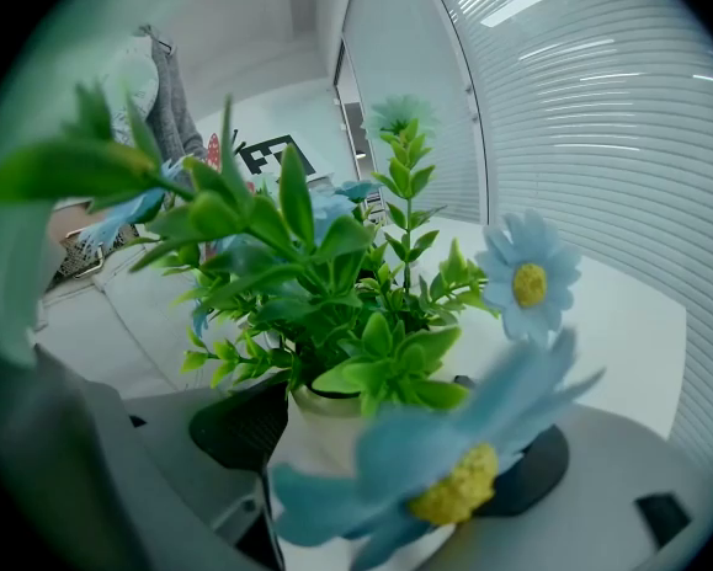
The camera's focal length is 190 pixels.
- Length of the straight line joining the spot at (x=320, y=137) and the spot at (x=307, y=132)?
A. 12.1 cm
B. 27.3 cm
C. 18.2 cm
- C
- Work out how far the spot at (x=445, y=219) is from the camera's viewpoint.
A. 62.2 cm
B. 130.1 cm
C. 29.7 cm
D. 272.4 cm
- A
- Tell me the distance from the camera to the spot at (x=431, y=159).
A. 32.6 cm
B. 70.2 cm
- B
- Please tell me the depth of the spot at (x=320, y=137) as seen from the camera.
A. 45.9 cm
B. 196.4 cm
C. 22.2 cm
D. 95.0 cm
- B
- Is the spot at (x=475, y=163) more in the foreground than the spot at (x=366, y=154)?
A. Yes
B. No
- A
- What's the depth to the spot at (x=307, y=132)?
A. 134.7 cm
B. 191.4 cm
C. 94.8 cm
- B
